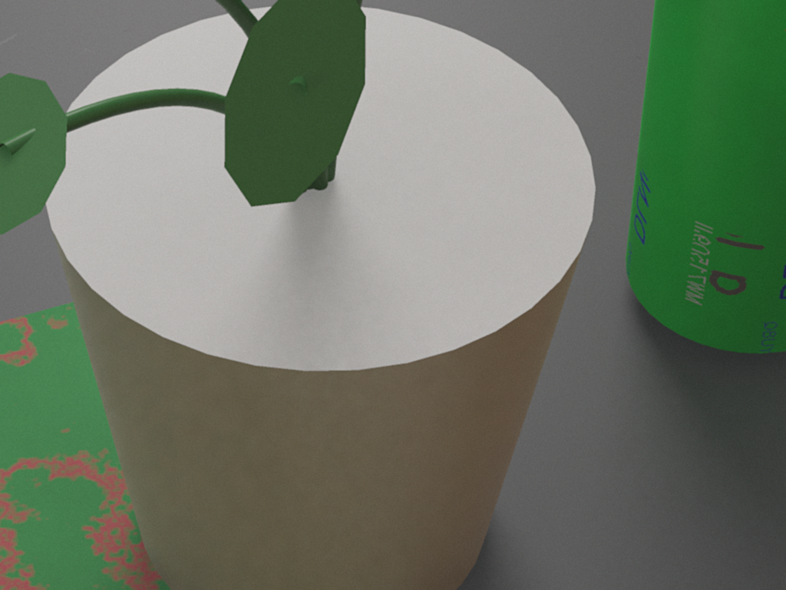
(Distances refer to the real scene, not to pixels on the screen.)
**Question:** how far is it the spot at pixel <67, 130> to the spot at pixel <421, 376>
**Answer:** about 9.9 centimetres

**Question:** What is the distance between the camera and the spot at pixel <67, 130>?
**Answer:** about 64.9 centimetres

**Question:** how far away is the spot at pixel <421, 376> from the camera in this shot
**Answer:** about 68.9 centimetres

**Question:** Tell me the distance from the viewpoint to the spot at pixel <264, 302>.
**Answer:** about 69.5 centimetres

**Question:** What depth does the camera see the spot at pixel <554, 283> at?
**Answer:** about 70.2 centimetres

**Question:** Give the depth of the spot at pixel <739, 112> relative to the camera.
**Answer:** about 78.8 centimetres

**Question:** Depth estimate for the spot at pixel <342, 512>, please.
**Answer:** about 72.5 centimetres

